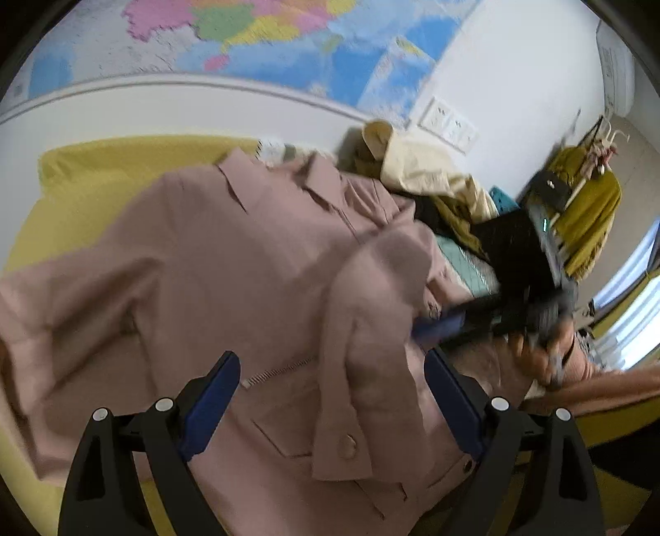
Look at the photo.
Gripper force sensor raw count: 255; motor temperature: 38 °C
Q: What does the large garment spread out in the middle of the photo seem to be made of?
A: It seems to be made of a soft woven fabric.
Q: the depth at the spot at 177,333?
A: Approximately 6.2 inches
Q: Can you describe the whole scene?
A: A pink garment is laid out over a yellow surface, with more clothes heaped behind it and a colourful map on the white wall above. On the right, a hand holds a black device, and more items hang near a bright window. Two dark gripper fingers with blue pads reach in from the bottom edge.
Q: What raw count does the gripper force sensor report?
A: The gripper force sensor reports a raw count of 255.
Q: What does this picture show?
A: A pink garment with a collar and zips lies spread out in front of a gripper, while a hand holds a dark device at the right.
